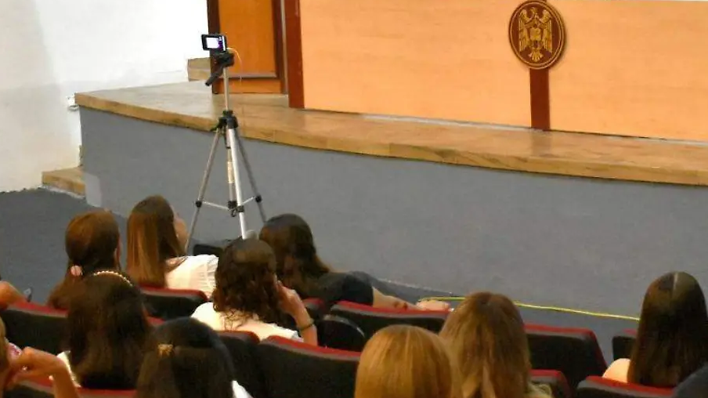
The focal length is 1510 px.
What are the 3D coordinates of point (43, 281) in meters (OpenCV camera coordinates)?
(-1.44, 0.38, 7.09)

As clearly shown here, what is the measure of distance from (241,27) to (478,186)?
2.22 meters

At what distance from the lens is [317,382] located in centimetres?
376

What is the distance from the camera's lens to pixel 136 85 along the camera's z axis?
965cm

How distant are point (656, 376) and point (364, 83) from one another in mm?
4230

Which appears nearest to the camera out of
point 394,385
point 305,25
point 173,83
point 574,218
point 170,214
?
point 394,385

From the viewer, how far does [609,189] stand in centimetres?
613

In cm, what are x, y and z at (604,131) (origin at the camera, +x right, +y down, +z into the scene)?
(112, -30, 670)

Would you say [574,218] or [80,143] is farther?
[80,143]

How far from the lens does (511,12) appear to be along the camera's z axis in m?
6.88

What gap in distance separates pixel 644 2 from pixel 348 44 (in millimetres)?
1713

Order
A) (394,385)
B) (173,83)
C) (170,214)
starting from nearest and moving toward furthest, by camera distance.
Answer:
(394,385), (170,214), (173,83)

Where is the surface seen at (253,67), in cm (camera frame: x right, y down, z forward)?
(-55, -72, 833)

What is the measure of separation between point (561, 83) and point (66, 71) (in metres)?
3.74

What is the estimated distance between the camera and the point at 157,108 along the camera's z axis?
8.09 meters

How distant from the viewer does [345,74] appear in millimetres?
7633

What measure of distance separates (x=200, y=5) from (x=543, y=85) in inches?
140

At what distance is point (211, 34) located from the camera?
7.47 meters

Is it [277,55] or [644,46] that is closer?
[644,46]

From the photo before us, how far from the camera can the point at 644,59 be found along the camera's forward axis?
21.3 feet

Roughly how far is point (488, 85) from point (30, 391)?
13.3 feet

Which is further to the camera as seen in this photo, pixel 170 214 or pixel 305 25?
pixel 305 25

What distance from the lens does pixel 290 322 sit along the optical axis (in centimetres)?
425
